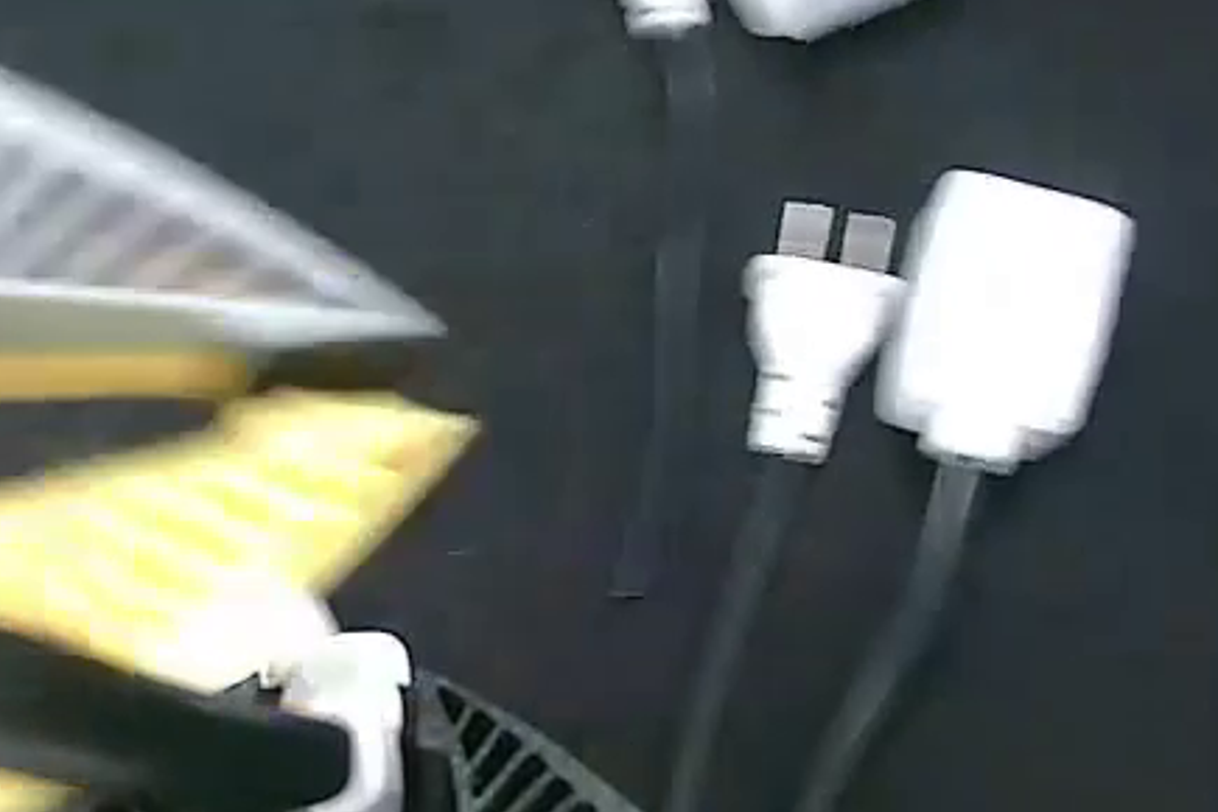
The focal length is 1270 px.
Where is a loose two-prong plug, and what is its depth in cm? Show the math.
Pixel: (813, 326)
Edges: (752, 304), (870, 356)
Apparent span = √((870 - 752)² + (356 - 304)²) = 129 px
Actual span ≈ 2.5 cm
Distance from the camera = focal length × actual span / apparent span = 1270 × 2.5 / 129 = 24.6 cm
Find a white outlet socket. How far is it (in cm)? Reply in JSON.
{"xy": [1009, 312], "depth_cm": 23.5}
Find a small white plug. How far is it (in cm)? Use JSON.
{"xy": [373, 805], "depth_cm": 11.9}
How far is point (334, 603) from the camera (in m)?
0.241
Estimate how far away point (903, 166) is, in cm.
26.6
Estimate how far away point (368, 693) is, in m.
0.124
